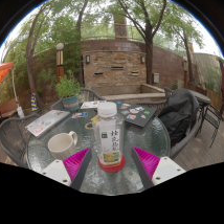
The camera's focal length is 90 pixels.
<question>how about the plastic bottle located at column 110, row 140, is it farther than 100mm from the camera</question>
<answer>yes</answer>
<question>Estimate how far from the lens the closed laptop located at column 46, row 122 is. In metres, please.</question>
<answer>0.471m</answer>
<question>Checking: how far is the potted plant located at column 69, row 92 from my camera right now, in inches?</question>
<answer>23.6in</answer>
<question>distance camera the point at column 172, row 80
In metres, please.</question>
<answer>3.669m</answer>
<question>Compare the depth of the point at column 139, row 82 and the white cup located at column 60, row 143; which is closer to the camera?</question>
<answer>the white cup located at column 60, row 143</answer>
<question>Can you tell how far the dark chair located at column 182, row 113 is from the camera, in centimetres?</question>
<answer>46.3cm</answer>
